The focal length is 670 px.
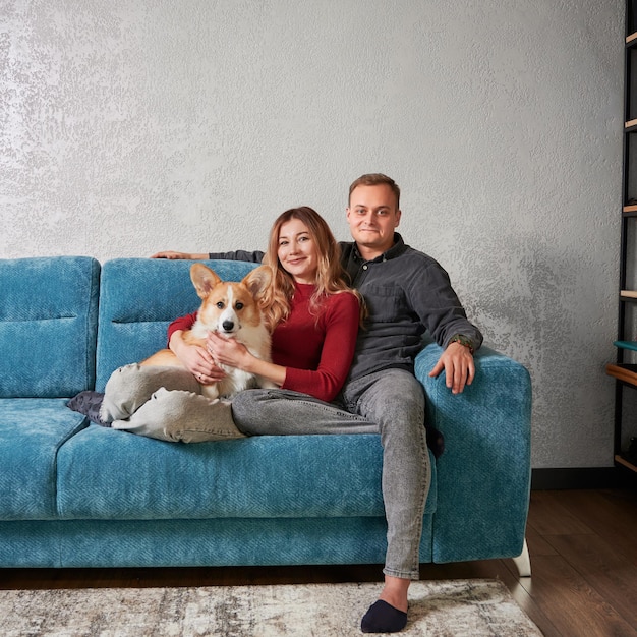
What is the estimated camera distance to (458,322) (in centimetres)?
195

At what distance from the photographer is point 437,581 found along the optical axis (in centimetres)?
181

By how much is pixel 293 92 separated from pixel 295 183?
0.36m

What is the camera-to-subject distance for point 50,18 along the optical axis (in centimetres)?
255

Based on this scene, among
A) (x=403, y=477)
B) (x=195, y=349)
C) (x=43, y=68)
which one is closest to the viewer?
(x=403, y=477)

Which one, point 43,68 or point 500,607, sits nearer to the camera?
point 500,607

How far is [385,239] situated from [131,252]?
1.06m

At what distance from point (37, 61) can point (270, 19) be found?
91 centimetres

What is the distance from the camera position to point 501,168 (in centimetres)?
269

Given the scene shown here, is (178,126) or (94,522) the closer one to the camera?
(94,522)

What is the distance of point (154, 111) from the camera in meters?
2.60

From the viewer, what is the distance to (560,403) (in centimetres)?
278

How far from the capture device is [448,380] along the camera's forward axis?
1.75m

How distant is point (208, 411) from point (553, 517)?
1.40m

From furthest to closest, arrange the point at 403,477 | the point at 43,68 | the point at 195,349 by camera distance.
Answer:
the point at 43,68 > the point at 195,349 > the point at 403,477

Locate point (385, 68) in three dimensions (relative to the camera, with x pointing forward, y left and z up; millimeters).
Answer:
(2639, -263, 986)

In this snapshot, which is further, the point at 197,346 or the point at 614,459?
the point at 614,459

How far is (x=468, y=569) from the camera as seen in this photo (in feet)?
6.39

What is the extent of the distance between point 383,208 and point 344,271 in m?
0.24

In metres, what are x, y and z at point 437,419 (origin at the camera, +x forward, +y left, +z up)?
(1.78, -0.31, -0.27)

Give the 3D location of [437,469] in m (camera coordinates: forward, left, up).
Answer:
(1.76, -0.31, -0.40)

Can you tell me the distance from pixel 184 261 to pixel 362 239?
66cm

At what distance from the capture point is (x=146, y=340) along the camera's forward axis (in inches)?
90.4
